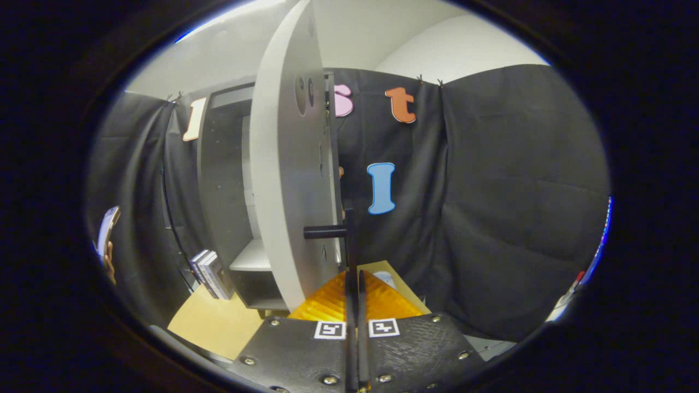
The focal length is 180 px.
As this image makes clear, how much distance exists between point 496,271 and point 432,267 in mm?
566

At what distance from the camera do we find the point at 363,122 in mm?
816

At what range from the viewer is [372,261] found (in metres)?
1.063

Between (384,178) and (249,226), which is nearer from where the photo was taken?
(249,226)

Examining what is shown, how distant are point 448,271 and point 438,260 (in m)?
0.123

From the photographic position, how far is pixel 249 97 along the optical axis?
347 mm

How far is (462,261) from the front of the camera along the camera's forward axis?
84.7 centimetres

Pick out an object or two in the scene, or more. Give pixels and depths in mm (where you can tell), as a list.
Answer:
- grey cabinet (229, 191): 500 mm
- door handle (333, 232)

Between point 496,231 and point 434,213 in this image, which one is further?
point 434,213

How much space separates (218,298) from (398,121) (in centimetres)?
140.4

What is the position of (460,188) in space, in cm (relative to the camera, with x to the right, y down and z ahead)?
(58.9, -9.5, 86.4)

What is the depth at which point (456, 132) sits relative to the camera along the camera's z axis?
2.699 feet

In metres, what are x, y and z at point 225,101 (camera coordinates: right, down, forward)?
(-0.368, -0.336, 0.324)

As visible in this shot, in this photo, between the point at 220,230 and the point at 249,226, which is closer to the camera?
the point at 220,230

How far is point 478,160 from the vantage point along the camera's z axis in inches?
28.37

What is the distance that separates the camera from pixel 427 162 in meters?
0.916

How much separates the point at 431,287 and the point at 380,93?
1.538 m

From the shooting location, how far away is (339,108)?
76.6cm
